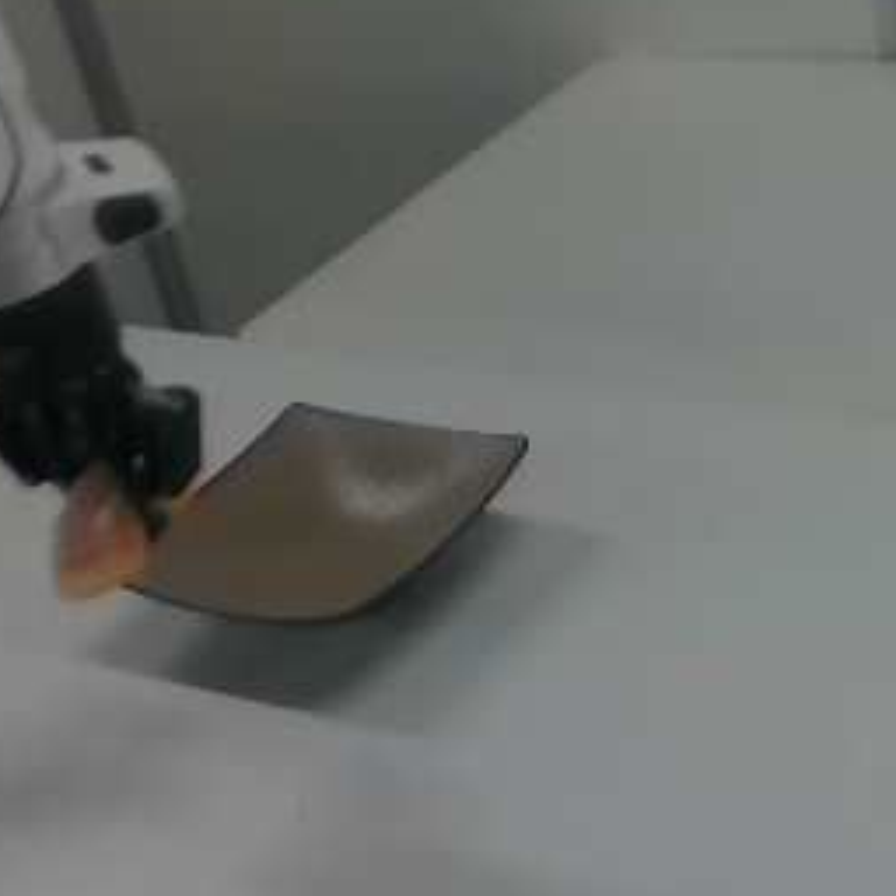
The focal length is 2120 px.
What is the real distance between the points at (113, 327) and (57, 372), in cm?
4.0
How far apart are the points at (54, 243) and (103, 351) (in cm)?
7.3
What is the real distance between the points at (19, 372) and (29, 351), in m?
0.015
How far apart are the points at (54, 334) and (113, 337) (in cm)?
4.0
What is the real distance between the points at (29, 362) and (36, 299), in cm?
3.1
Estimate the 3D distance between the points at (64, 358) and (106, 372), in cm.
2.7
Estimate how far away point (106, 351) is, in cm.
107.6
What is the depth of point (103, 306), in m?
1.073
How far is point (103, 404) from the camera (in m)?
1.091
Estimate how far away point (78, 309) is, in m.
1.054
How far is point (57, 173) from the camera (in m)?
1.021
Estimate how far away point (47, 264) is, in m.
1.022
